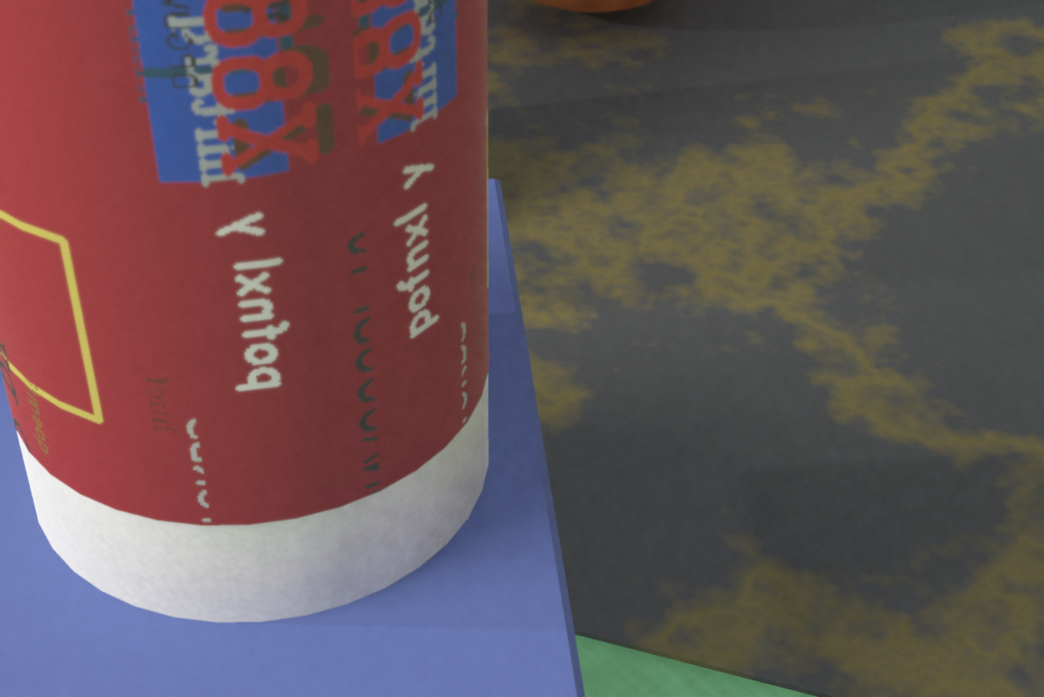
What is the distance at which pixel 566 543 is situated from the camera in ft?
0.917

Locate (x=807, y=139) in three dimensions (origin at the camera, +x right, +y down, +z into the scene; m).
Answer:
(0.067, -0.049, 0.384)

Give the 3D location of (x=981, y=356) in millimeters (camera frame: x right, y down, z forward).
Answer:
(90, 2, 321)

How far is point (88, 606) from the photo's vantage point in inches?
7.18

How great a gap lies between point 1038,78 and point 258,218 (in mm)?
306

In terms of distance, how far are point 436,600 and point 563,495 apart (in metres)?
0.106

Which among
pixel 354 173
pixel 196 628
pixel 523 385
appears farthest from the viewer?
pixel 523 385

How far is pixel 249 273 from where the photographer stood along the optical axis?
0.152 meters

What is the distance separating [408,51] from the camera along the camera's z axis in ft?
0.484

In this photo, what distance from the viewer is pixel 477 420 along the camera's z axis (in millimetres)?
189

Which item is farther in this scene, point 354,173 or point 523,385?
point 523,385

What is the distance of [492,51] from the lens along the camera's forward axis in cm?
41.7

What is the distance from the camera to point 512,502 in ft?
0.643

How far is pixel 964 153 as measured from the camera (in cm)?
38.0

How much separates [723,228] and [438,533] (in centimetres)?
18.1

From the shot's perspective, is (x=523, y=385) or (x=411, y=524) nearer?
(x=411, y=524)

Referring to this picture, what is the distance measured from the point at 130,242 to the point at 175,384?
17mm

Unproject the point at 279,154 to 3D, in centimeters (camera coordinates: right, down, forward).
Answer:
(-2.2, -1.7, 14.5)

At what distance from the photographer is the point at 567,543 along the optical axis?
279mm

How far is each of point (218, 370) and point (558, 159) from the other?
0.740 ft

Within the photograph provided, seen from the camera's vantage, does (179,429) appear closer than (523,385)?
Yes

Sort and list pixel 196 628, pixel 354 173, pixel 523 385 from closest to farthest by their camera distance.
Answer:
pixel 354 173 → pixel 196 628 → pixel 523 385

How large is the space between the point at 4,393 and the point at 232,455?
5.9 cm
